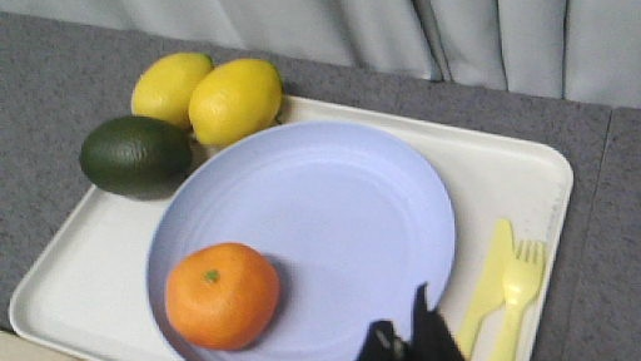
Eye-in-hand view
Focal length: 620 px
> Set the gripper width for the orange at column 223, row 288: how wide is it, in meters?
0.071 m
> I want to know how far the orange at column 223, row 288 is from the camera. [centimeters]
38.8 cm
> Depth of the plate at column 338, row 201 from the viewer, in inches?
19.3 in
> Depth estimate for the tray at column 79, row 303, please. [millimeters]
463 mm
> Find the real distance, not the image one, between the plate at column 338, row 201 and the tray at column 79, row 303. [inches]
8.1 in
